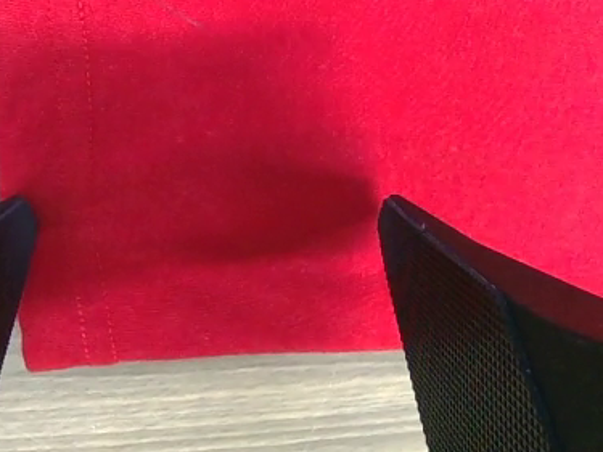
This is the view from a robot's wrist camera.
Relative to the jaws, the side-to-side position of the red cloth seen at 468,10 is 6.0 centimeters to the right.
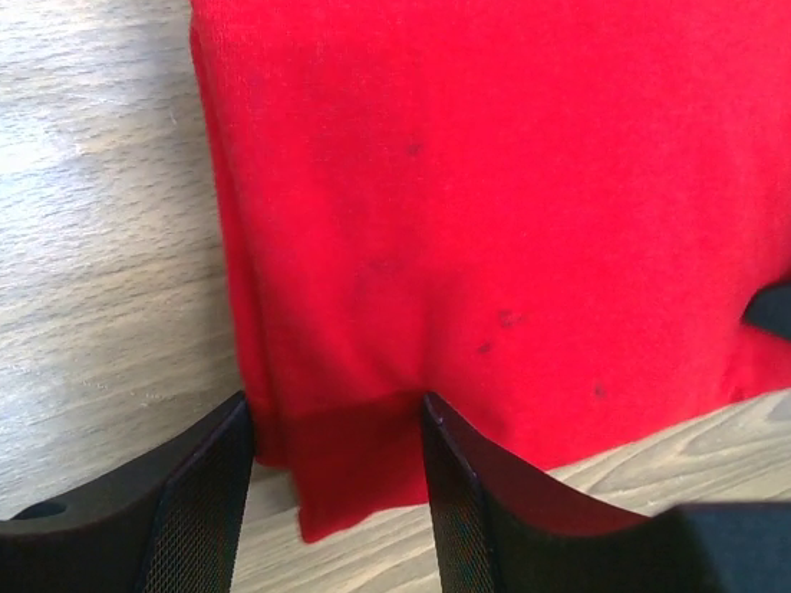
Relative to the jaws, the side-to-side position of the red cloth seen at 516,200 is 4.8 centimeters to the right.
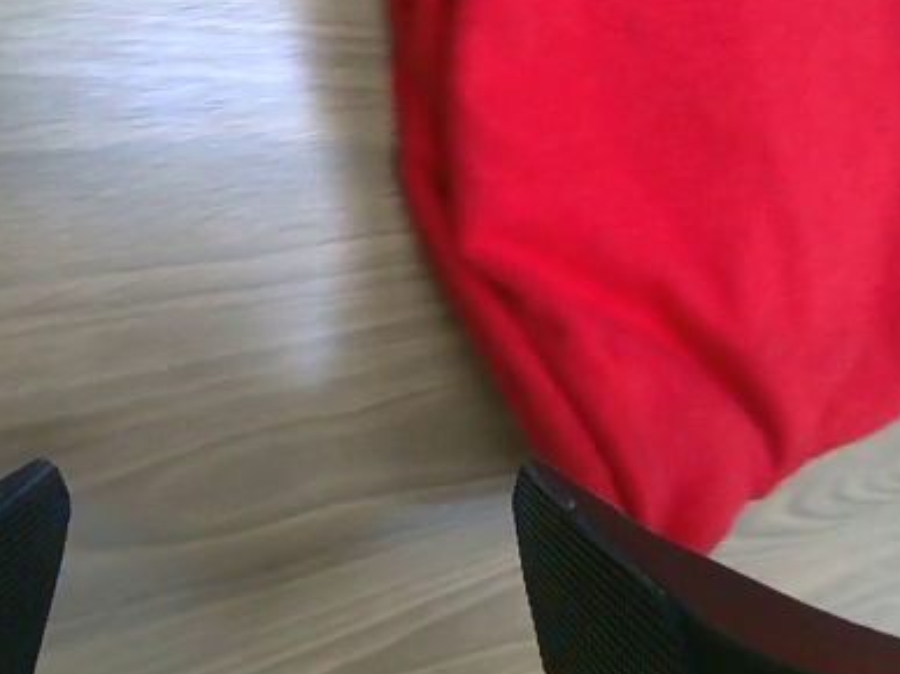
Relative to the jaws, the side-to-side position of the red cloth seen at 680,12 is 9.8 centimeters to the right.
